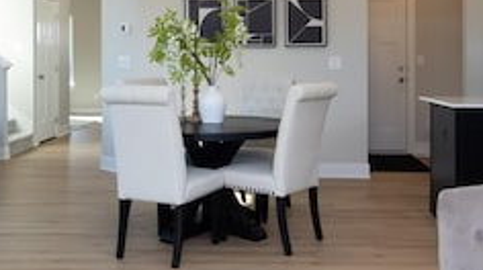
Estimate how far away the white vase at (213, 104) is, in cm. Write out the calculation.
Endpoints: (212, 85), (212, 124)
Real size ≈ 25.2 cm
Size in pixels = 124 − 85 = 39 px
Focal length ≈ 660 px
Distance from the camera = focal length × real size ÷ size in pixels = 660 × 25.2 ÷ 39 = 426.5 cm
